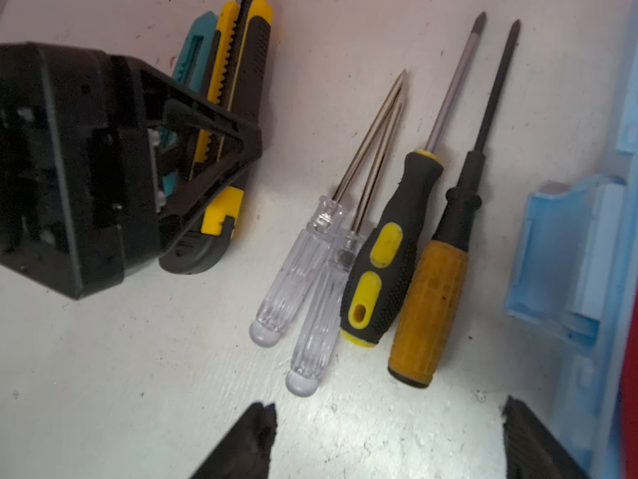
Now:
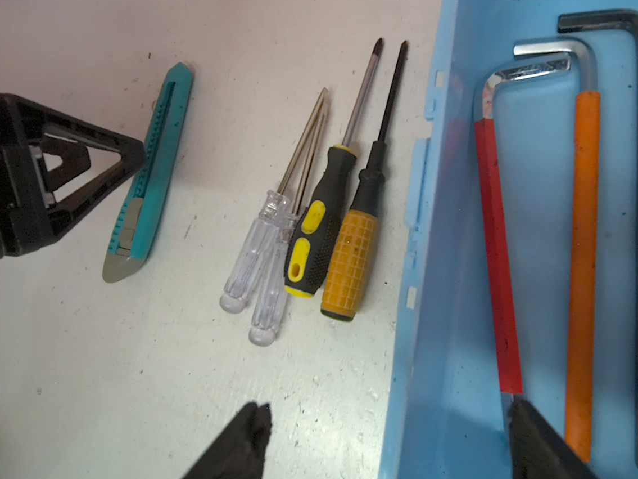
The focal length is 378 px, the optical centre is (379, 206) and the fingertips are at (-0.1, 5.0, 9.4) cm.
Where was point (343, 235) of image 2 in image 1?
[426, 276]
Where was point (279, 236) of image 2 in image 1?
[333, 258]
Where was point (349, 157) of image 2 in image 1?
[435, 168]
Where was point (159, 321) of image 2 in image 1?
[168, 335]
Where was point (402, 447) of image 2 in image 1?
out of view
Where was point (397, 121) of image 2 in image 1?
[498, 127]
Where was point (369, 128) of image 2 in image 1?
[461, 130]
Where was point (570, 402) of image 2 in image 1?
out of view
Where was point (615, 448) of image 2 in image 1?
out of view
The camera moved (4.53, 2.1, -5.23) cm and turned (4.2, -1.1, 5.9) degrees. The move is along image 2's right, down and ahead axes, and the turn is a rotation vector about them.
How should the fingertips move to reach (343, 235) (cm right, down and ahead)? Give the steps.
In image 1: (426, 276)
Lens distortion: small
Without the rotation = (426, 276) rotated by (-4.2, 1.1, -5.9) degrees = (443, 300)
Shift in x = 443 - 343 = 100 px
Pixels from centre = 443 - 379 = 64 px
Depth = (focal length * move right - pixels from centre * move ahead) / shift = (378 * 4.53 - 64 * (-5.23)) / 100 = (1712.34 - (-334.72)) / 100 = 2047.06 / 100 = 20.5 cm
Right of the camera: about -1.9 cm
Down from the camera: about 1.4 cm
Offset = (right, down, depth) - fingertips = (-1.9, 1.4, 20.5) - (-0.1, 5.0, 9.4) = (-1.8, -3.6, 11.1) cm
Between the fingers? no
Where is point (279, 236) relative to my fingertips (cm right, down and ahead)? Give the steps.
In image 1: (333, 258)
Lens distortion: small
Without the rotation = (333, 258) rotated by (-4.2, 1.1, -5.9) degrees = (347, 291)
Shift in x = 347 - 279 = 68 px
Pixels from centre = 347 - 379 = -32 px
Depth = (focal length * move right - pixels from centre * move ahead) / shift = (378 * 4.53 - (-32) * (-5.23)) / 68 = (1712.34 - 167.36) / 68 = 1544.98 / 68 = 22.7 cm
Right of the camera = (x - centre x) * depth / focal length = (279 - 379) * 22.7 / 378 = -6.0 cm
Down from the camera = (y - centre y) * depth / focal length = (236 - 206) * 22.7 / 378 = 1.8 cm
Offset = (right, down, depth) - fingertips = (-6.0, 1.8, 22.7) - (-0.1, 5.0, 9.4) = (-5.9, -3.2, 13.3) cm
Between the fingers? no
